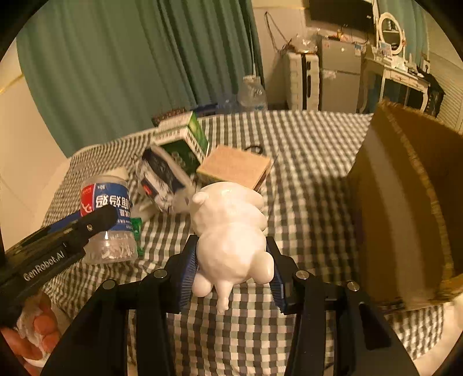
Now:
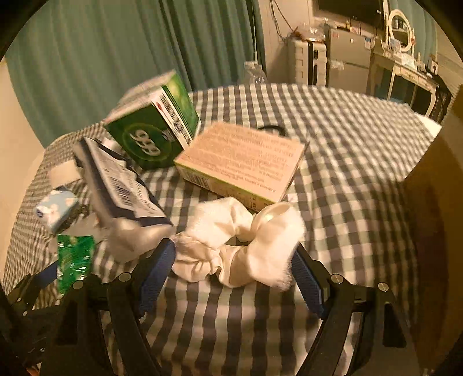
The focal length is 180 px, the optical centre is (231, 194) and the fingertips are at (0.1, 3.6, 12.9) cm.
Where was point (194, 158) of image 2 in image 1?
[207, 168]
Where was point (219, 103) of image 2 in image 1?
[221, 129]
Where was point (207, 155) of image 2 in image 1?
[215, 166]
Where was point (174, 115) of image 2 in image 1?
[194, 143]
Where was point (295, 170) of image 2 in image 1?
[262, 174]
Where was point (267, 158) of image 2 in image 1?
[248, 167]
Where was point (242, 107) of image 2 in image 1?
[236, 131]
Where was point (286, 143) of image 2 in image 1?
[260, 158]
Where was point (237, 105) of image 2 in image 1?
[233, 130]
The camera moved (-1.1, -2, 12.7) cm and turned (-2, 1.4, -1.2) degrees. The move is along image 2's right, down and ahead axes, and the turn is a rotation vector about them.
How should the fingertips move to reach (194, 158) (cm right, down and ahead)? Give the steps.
Same point in image 1: (207, 168)
Lens distortion: small
With the camera's turn undone = (207, 168) rotated by (2, -1.4, 1.2) degrees = (203, 161)
Disparity in x = 203 - 194 = 9 px, too small to triangulate
Estimated depth ≈ 15.8 cm
Right of the camera ≈ -3.4 cm
Down from the camera ≈ -3.3 cm
Offset = (right, down, depth) - fingertips = (-3.4, -3.3, 15.8) - (0.1, 3.6, 12.9) = (-3.5, -6.9, 2.9) cm
Would closing now pinch that exact spot? no
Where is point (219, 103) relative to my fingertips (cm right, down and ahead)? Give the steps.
Same point in image 1: (221, 129)
Lens distortion: too large to triangulate
Estimated depth ≈ 26.2 cm
Right of the camera ≈ -2.0 cm
Down from the camera ≈ -14.6 cm
Offset = (right, down, depth) - fingertips = (-2.0, -14.6, 26.2) - (0.1, 3.6, 12.9) = (-2.1, -18.2, 13.3) cm
Would closing now pinch that exact spot? no
